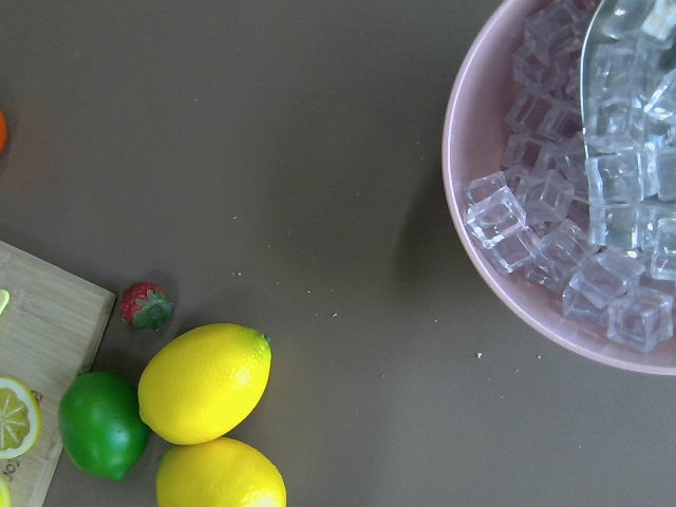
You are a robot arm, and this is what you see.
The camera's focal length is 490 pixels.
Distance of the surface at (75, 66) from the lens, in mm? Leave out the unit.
364
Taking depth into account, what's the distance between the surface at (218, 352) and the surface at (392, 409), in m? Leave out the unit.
0.123
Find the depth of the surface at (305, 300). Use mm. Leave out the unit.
339
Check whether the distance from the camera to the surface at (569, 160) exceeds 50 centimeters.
no
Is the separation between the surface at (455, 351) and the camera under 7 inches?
no
